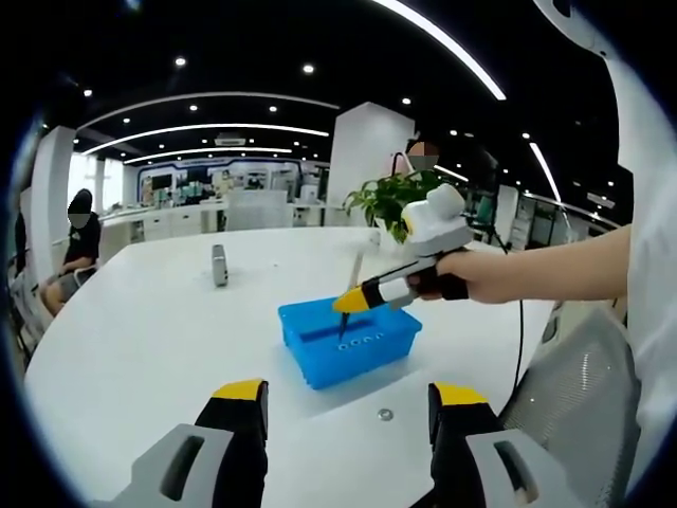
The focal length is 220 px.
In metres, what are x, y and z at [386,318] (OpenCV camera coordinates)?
(0.057, 0.068, 0.348)

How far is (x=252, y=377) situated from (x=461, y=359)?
297 millimetres

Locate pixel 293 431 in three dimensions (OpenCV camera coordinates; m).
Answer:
(-0.056, 0.152, 0.174)

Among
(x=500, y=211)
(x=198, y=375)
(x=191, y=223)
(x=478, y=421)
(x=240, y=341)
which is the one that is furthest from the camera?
(x=500, y=211)

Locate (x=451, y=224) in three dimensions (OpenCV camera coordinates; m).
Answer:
(0.107, -0.054, 0.217)

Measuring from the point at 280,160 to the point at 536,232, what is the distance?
631.4cm

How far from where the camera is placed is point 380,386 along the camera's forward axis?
0.244 m

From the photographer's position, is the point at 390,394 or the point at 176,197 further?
the point at 176,197

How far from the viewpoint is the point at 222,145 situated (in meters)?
3.824

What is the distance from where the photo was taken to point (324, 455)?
15.3 centimetres

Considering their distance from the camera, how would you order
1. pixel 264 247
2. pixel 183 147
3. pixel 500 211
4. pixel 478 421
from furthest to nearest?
pixel 500 211 > pixel 183 147 > pixel 264 247 > pixel 478 421

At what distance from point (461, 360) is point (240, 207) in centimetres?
163.1

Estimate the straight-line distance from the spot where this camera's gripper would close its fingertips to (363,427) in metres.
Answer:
0.121

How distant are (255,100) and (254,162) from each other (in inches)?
68.58

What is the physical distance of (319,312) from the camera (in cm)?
32.4

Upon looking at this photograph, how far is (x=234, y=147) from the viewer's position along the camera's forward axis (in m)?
3.958

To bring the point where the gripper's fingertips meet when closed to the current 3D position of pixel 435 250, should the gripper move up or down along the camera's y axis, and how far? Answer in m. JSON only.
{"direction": "up", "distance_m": 0.085}

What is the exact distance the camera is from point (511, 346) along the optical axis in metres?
0.326

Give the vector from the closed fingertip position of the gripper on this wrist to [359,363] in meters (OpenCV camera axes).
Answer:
(0.006, 0.044, 0.130)

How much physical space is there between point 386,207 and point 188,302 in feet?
2.107

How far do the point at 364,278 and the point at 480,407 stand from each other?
0.503m

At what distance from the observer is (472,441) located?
50 millimetres

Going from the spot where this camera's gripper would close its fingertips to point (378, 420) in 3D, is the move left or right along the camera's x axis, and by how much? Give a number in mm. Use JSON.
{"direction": "right", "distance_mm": 25}

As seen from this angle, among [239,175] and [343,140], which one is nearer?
[343,140]

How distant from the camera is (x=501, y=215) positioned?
4.651m

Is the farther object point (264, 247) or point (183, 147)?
point (183, 147)

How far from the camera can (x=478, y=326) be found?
1.281 ft
